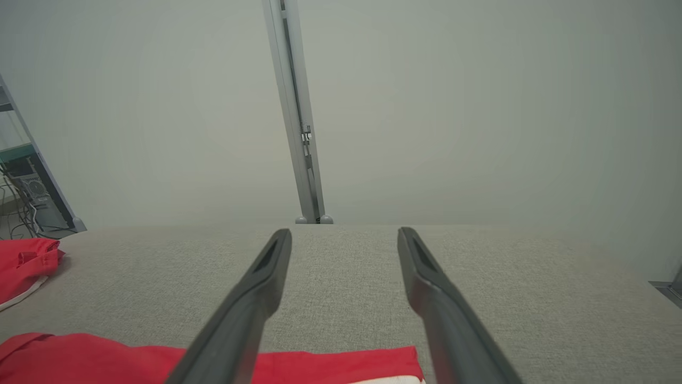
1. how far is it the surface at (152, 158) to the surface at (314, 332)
around 32.0 inches
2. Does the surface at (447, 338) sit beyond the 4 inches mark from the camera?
no
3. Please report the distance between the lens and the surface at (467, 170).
around 25.6 inches
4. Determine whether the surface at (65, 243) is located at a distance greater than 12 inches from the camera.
yes
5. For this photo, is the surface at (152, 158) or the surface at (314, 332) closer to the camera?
the surface at (314, 332)
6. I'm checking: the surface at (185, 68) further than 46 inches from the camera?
no
